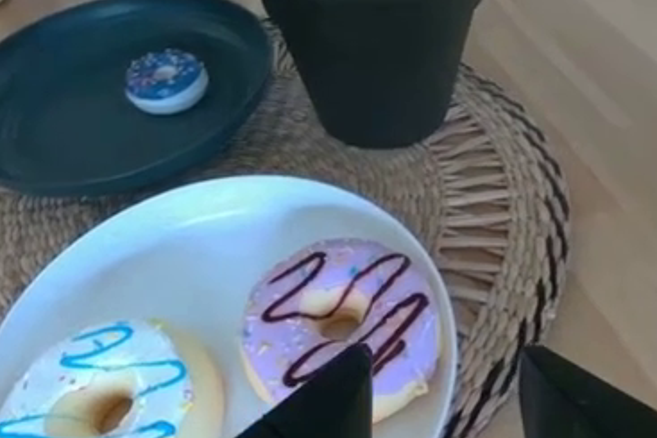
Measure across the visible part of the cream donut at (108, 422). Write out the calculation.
Real span: about 8.0 cm
Opposite edges: (4, 404), (222, 404)
Span in pixels = 222 - 4 = 218 px
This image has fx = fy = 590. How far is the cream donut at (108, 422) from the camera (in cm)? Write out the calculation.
Distance = focal length * real span / span in pixels = 590 * 8.0 / 218 = 21.7 cm
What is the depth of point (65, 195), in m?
0.30
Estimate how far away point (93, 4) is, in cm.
39.6
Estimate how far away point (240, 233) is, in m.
0.30
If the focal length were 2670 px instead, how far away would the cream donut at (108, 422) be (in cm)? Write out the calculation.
Distance = focal length * real span / span in pixels = 2670 * 8.0 / 218 = 98.0 cm
